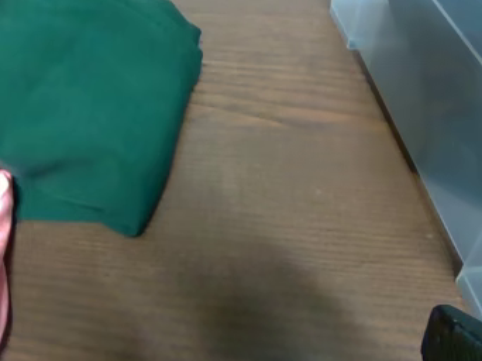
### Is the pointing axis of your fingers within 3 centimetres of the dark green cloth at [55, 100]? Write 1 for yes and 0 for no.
0

